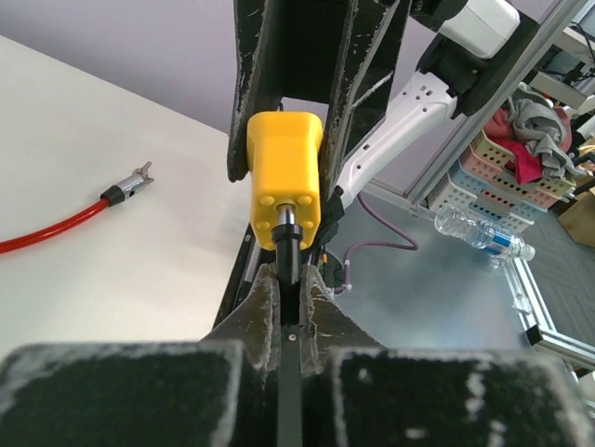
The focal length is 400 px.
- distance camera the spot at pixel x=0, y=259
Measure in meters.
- The distance between the lens and the spot at pixel x=0, y=259 is 0.422 metres.
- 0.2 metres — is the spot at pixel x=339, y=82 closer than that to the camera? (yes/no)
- Yes
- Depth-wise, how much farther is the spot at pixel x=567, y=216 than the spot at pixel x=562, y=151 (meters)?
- With the spot at pixel x=562, y=151 set to zero depth, the spot at pixel x=567, y=216 sits at 2.471 metres.
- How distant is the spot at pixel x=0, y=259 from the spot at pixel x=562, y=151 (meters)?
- The vector from the spot at pixel x=562, y=151 to the spot at pixel x=0, y=259 has a length of 0.858 metres.
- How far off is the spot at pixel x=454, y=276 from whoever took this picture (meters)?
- Relative to the camera, the spot at pixel x=454, y=276 sits at a depth of 0.729 metres.
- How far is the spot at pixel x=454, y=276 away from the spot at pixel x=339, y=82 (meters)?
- Measured point to point, the spot at pixel x=454, y=276 and the spot at pixel x=339, y=82 are 0.655 metres apart.
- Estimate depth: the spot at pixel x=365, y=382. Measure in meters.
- The estimated depth of the spot at pixel x=365, y=382 from the camera is 0.037 metres.
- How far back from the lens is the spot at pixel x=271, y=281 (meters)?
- The spot at pixel x=271, y=281 has a depth from the camera of 0.122 metres.
